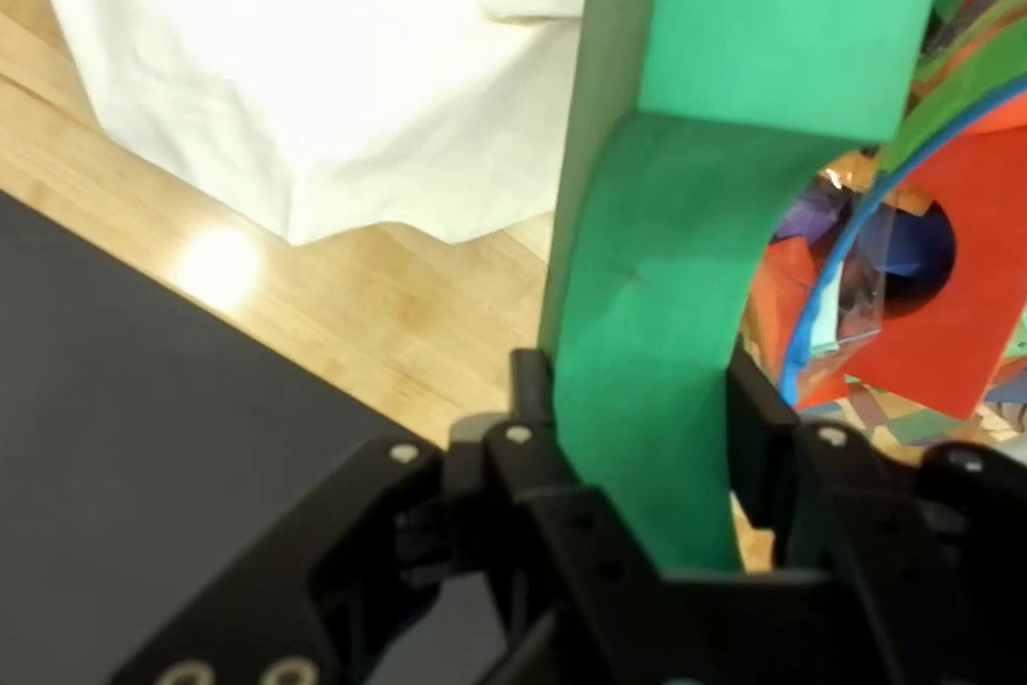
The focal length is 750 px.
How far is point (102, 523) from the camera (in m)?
1.84
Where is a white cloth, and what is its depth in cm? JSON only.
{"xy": [335, 79], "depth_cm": 41.2}
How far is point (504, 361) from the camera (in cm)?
58.7
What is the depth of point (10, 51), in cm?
43.6
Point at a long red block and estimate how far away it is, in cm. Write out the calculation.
Pixel: (1003, 179)
Edge pixels: (899, 394), (1022, 127)
Size in pixels = √((1022 - 899)² + (394 - 127)²) = 294 px
Actual size ≈ 15.1 cm
Distance from the camera = focal length × actual size / size in pixels = 750 × 15.1 / 294 = 38.5 cm
